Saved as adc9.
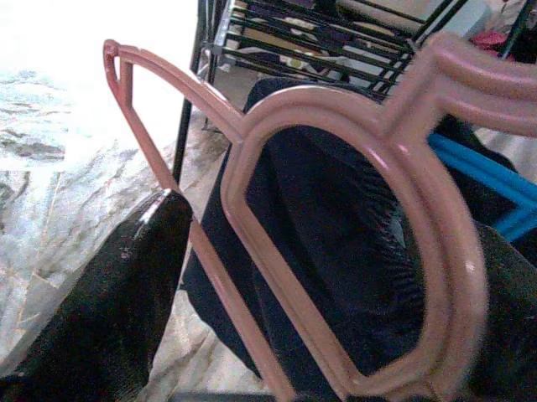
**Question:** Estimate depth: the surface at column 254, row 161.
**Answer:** 143mm.

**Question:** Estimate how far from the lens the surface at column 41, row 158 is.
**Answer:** 956mm.

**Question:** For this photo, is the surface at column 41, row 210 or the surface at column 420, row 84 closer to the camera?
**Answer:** The surface at column 420, row 84.

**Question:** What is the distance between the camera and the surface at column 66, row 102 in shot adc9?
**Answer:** 1124mm.

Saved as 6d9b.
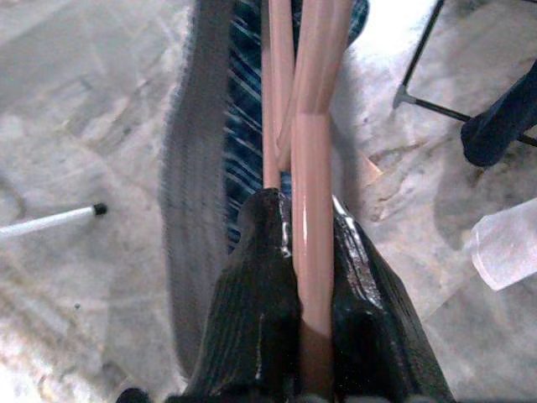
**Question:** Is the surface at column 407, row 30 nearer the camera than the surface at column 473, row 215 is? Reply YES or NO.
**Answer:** NO.

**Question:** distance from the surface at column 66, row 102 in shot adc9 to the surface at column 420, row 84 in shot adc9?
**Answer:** 1298mm.

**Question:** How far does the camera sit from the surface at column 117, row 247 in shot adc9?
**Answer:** 67mm.

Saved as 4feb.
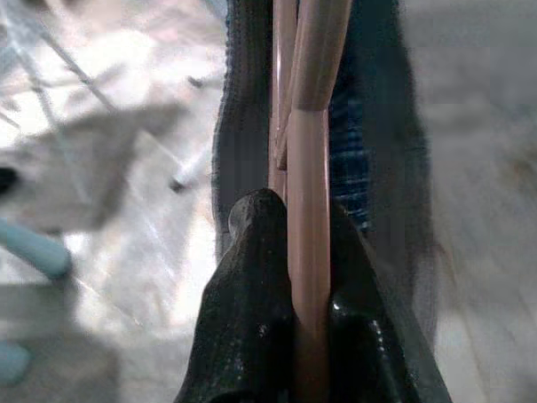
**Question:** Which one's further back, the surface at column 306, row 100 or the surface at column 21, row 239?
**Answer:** The surface at column 21, row 239.

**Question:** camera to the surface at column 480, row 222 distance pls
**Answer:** 839mm.

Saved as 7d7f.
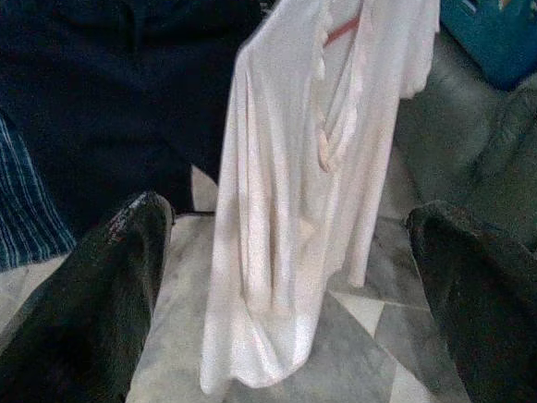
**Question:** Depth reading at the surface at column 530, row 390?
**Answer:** 63mm.

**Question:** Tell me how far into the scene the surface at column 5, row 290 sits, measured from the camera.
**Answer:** 902mm.

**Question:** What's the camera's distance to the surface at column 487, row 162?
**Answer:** 840mm.

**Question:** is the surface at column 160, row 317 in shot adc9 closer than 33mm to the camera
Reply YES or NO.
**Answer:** NO.

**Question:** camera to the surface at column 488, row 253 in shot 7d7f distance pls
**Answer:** 72mm.

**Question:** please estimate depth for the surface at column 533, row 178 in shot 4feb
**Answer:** 873mm.

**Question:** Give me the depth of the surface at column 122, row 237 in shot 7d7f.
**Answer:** 73mm.

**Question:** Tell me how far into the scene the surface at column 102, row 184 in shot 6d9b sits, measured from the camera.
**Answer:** 870mm.

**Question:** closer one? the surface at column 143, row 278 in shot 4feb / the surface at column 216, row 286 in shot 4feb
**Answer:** The surface at column 216, row 286 in shot 4feb.

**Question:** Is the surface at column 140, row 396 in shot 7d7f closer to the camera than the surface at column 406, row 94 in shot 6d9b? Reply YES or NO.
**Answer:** YES.

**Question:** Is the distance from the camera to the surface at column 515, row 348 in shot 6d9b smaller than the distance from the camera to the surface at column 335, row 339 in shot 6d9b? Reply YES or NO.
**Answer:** NO.

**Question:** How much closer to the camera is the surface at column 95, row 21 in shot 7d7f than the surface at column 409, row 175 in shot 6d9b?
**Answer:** 537mm.

